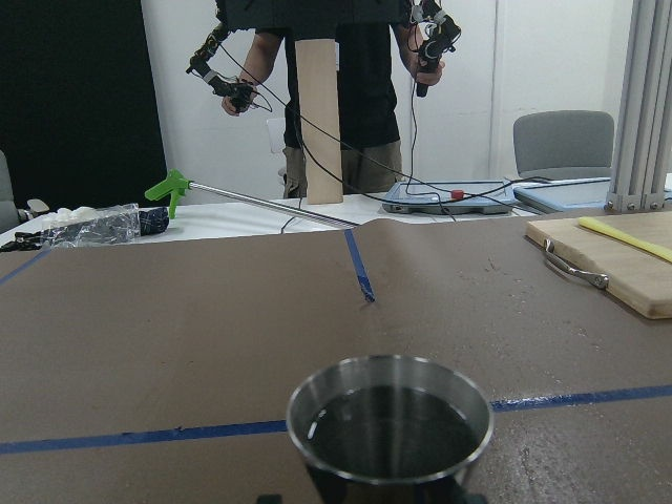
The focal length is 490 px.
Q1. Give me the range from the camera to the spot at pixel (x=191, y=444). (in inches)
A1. The depth is 11.0 inches.

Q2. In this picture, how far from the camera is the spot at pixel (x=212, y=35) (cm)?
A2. Around 127.1 centimetres.

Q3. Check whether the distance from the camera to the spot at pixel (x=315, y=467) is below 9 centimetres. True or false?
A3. False.

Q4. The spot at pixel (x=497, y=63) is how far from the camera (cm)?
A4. About 244.8 centimetres.

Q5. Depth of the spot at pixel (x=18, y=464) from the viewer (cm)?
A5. That's 27.1 centimetres.

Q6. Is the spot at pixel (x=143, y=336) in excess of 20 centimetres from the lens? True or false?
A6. True.

